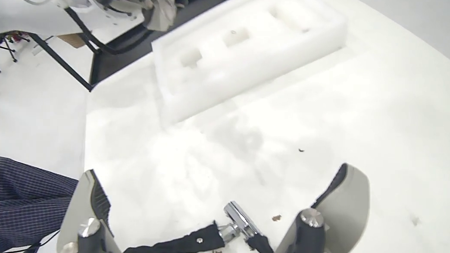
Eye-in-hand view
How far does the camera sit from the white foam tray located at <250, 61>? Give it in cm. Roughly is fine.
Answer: 31 cm
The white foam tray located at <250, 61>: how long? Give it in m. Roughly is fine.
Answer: 0.31 m
